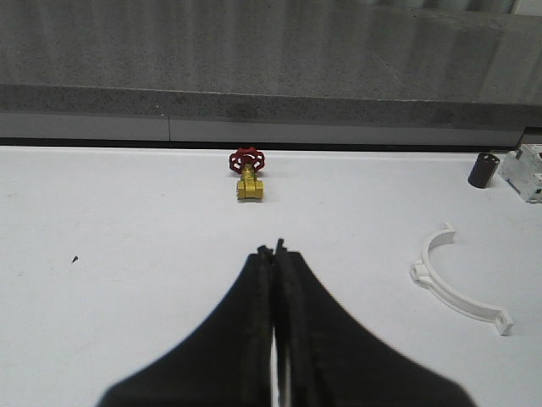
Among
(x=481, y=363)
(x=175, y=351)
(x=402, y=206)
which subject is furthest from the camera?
(x=402, y=206)

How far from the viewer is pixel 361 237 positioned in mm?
521

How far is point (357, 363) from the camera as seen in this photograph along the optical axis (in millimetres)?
66

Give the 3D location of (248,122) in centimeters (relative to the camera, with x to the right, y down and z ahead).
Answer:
(-3.6, -9.6, 64.4)

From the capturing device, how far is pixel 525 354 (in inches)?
15.80

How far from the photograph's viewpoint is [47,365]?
0.356m

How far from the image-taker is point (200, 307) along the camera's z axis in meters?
0.417

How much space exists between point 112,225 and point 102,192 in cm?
7.3

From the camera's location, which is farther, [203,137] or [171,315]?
[203,137]

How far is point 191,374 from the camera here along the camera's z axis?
61 mm

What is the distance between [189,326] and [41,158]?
36.8cm

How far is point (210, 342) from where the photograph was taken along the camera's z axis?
7.3 centimetres

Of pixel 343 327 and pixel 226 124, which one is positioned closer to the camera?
pixel 343 327

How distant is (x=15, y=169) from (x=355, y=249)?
46.9 centimetres

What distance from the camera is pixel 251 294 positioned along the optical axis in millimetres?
95

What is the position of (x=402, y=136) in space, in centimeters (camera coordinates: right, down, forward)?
(21.7, -8.0, 69.1)

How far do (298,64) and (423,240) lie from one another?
38.5cm

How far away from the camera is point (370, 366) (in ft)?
0.213

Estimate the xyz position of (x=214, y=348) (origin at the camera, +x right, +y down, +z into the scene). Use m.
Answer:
(-0.010, 0.028, 0.071)

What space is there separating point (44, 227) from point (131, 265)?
124 mm

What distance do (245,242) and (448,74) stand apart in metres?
0.529

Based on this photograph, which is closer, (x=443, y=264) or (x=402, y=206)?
(x=443, y=264)

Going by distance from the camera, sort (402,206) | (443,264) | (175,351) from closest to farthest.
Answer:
(175,351) → (443,264) → (402,206)
